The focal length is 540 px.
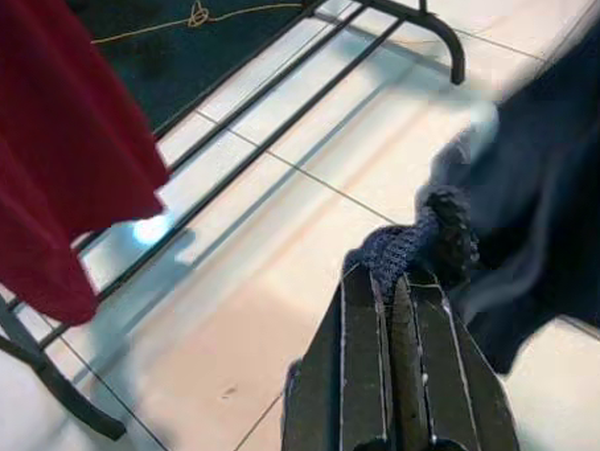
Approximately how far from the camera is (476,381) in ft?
0.24

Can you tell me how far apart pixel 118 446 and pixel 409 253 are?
3.069ft

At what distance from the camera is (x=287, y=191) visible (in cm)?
110.4

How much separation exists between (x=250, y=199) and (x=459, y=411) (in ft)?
3.47

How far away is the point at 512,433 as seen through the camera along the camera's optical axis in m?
0.07

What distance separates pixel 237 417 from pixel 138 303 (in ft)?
1.00

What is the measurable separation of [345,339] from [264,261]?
94.8 centimetres

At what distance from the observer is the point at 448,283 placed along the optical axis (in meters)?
0.11

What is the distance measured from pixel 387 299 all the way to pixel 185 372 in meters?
0.91

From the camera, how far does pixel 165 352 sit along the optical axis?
0.97 m

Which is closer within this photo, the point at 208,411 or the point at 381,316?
the point at 381,316

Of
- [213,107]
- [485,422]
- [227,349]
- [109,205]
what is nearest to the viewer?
[485,422]

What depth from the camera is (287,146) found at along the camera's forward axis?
117.6 centimetres

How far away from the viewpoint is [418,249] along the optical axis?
10.2 centimetres

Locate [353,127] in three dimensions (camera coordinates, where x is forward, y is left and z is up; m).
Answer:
(1.166, -0.120, 0.218)

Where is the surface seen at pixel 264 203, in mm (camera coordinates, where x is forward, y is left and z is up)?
(1100, 68, 48)

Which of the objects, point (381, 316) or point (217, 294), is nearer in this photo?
point (381, 316)

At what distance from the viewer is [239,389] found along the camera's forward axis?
0.91 meters

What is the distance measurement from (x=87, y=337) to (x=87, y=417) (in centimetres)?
20.2

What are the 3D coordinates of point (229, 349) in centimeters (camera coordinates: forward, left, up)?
(94.8, 12.0, -21.3)

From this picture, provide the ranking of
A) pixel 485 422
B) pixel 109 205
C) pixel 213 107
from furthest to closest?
1. pixel 213 107
2. pixel 109 205
3. pixel 485 422

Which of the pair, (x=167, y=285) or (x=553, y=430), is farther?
(x=167, y=285)

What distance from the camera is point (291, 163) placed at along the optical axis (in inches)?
45.02
